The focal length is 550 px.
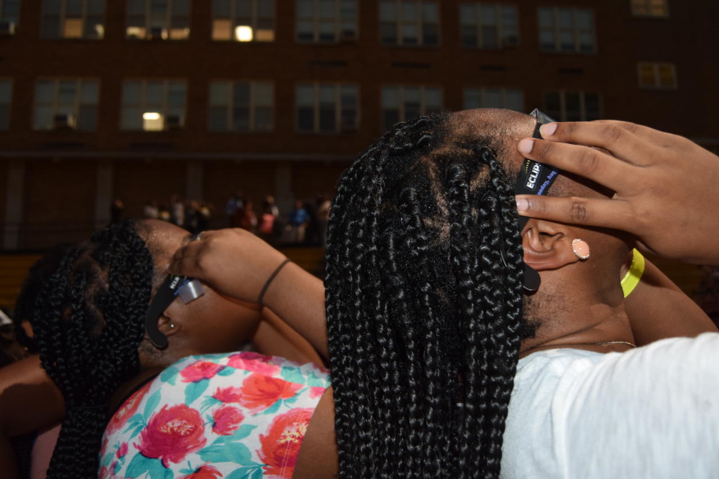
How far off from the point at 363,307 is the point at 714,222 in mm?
656

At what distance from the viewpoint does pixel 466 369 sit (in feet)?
3.59

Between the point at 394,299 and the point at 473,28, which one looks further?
the point at 473,28

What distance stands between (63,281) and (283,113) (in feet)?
65.4

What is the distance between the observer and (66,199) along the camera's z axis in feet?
66.7

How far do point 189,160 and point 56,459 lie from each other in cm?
2003

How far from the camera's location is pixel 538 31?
22923 millimetres

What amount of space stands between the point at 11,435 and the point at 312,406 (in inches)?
47.0

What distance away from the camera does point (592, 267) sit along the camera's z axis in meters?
1.15

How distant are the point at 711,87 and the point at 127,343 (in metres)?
29.8

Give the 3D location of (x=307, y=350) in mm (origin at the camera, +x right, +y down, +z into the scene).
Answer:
(-221, 470, 2335)

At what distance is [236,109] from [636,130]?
21305 mm

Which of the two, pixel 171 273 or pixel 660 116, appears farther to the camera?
pixel 660 116

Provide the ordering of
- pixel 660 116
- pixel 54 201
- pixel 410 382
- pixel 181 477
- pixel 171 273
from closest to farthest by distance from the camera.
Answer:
pixel 410 382 → pixel 181 477 → pixel 171 273 → pixel 54 201 → pixel 660 116

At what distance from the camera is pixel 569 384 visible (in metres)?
0.92

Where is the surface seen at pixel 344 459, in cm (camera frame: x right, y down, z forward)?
(-3, 46, 117)

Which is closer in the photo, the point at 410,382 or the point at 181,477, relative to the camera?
the point at 410,382

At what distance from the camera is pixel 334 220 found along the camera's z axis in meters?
1.28

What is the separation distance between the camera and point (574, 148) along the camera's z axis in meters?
0.99

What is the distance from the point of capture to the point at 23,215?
20085 millimetres

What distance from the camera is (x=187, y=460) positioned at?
1.33 metres

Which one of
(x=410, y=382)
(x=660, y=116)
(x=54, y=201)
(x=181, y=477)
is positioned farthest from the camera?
(x=660, y=116)

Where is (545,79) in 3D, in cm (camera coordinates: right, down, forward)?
(761, -656, 2276)
